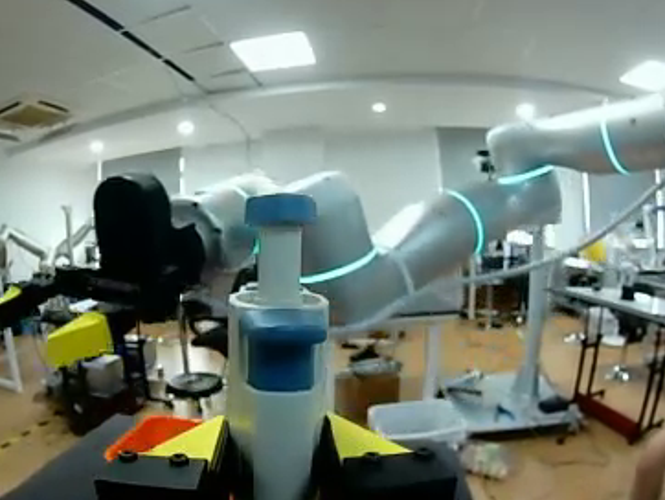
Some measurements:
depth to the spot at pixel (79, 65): 242.8 cm
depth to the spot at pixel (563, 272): 435.6 cm
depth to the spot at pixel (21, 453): 142.0 cm
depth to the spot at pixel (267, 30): 252.9 cm
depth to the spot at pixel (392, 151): 518.4 cm
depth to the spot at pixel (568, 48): 258.7 cm
